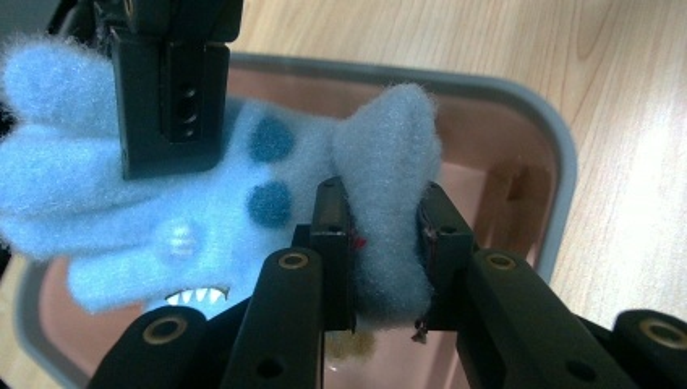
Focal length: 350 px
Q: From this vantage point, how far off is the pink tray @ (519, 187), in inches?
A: 7.5 inches
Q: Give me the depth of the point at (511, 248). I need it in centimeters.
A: 19.3 centimeters
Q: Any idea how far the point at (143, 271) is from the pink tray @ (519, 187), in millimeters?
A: 181 millimeters
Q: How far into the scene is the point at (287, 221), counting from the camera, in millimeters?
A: 97 millimeters
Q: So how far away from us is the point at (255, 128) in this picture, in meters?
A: 0.105 meters
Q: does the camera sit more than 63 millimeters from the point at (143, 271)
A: yes
